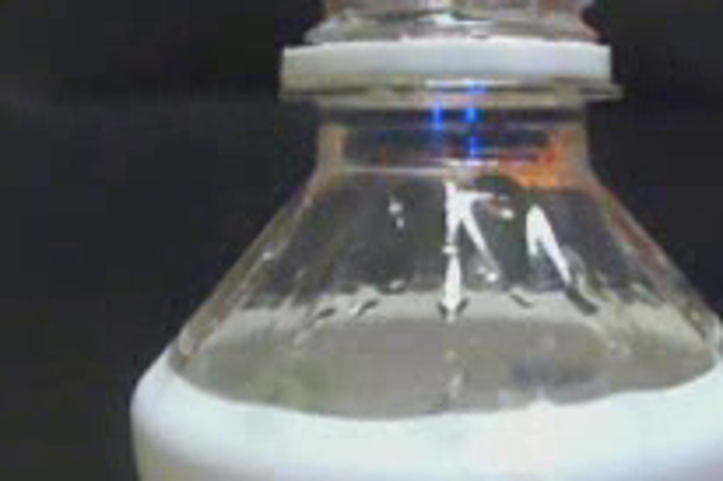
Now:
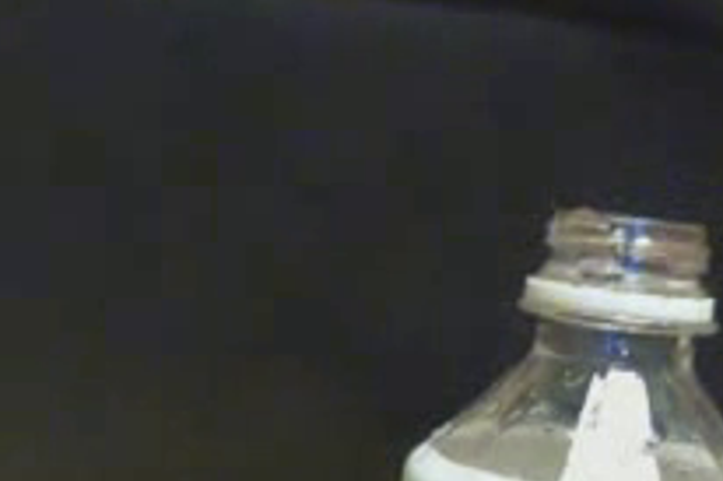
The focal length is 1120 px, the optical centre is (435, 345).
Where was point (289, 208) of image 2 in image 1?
hidden
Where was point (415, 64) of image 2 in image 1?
hidden
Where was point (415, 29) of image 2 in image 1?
hidden
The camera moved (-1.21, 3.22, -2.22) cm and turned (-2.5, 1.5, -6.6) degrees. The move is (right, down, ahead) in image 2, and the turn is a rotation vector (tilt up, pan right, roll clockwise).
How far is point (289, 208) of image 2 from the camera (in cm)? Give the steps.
Match in image 1: hidden, so can't triangulate
Estimated depth ≈ 49.9 cm
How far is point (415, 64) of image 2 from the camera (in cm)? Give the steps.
Match in image 1: hidden, so can't triangulate
Estimated depth ≈ 48.5 cm
